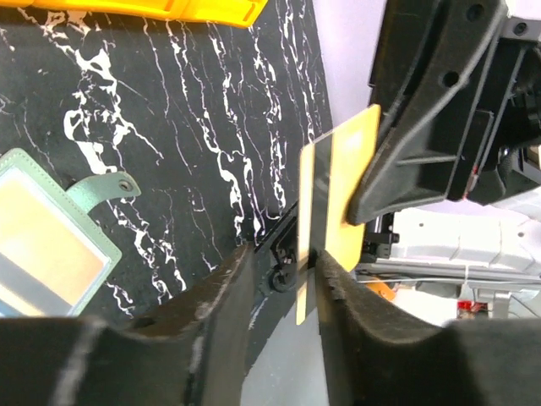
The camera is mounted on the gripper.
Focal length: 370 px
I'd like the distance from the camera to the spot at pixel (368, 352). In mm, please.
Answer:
60
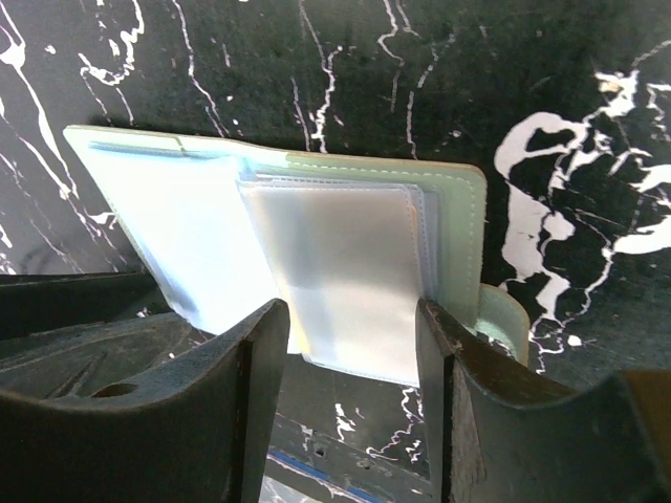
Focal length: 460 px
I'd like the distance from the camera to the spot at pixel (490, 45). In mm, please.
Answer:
95
